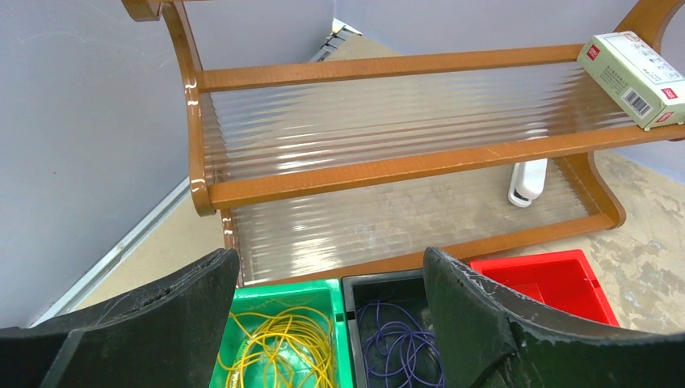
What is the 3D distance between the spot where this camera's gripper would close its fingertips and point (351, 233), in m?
0.28

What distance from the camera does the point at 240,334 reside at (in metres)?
0.34

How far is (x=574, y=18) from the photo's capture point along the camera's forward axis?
0.45 metres

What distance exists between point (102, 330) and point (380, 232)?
376 mm

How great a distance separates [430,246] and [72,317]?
391mm

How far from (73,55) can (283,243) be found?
26.3cm

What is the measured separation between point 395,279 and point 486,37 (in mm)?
422

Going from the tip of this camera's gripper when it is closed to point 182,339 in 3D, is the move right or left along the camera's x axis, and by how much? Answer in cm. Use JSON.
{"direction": "left", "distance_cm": 3.9}

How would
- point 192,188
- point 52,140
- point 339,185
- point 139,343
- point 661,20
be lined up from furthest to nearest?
point 661,20
point 52,140
point 339,185
point 192,188
point 139,343

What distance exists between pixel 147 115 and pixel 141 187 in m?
0.09

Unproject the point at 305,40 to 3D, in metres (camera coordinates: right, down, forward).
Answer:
(-0.072, -0.272, 0.598)

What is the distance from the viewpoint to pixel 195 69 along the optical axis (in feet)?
0.89

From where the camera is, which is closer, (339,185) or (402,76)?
(339,185)

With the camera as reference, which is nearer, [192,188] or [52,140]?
[192,188]

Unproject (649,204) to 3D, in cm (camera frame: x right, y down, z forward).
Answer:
(44.0, 1.1, 50.1)

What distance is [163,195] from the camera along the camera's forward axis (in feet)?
1.51

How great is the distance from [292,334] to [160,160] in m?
0.27

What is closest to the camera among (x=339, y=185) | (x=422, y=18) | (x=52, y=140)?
(x=339, y=185)

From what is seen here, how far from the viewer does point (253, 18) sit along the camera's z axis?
0.46 m

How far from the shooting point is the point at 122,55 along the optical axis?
0.33m

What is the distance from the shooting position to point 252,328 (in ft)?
1.12

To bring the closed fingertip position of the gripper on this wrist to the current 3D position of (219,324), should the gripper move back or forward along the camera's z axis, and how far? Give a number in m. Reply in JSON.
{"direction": "back", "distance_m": 0.023}

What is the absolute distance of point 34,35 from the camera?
260mm

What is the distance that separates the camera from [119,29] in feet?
1.03

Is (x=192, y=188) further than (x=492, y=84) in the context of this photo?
No

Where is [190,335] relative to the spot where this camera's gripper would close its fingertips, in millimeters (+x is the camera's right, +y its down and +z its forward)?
(-39, 16, -46)

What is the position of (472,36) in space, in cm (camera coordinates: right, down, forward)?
(19.7, -25.2, 54.1)
